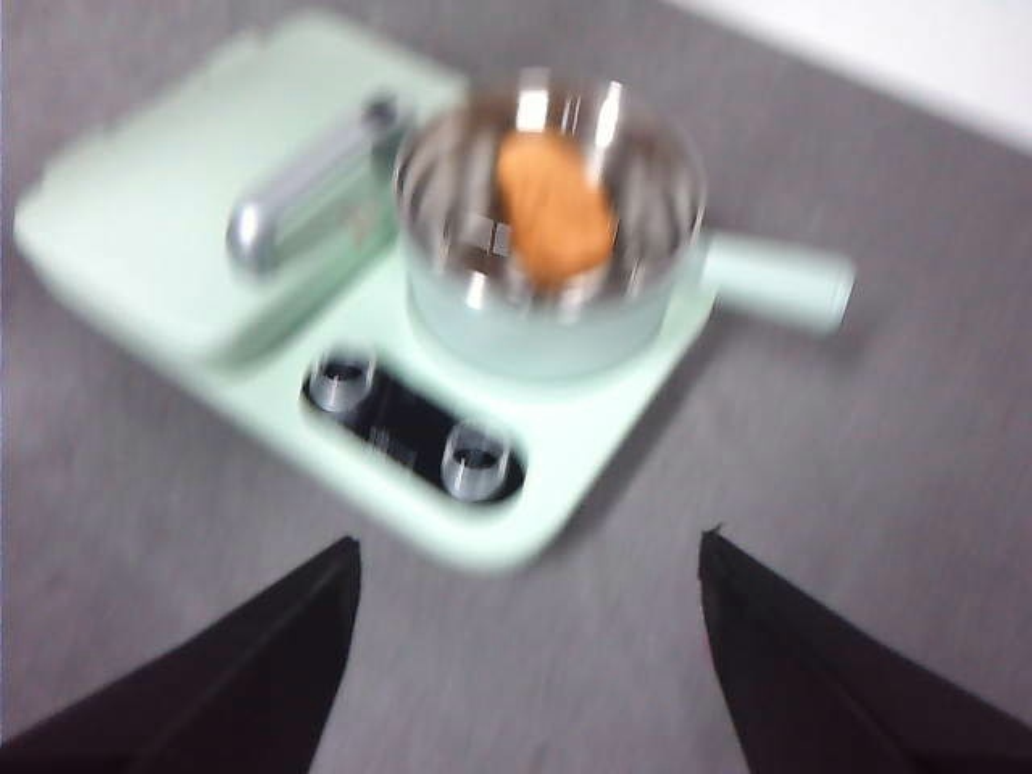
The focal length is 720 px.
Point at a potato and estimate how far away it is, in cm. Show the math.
Location: (553, 205)
Edge pixels: (505, 219), (605, 198)
Size in the image = √((605 − 505)² + (219 − 198)²) = 102 px
Actual size ≈ 5.3 cm
Distance = focal length × actual size ÷ size in the image = 720 × 5.3 ÷ 102 = 37.4 cm
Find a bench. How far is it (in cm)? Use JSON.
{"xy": [839, 484], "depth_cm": 44.0}
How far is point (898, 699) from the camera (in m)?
0.07
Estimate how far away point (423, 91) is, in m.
0.46
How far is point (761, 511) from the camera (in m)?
0.43
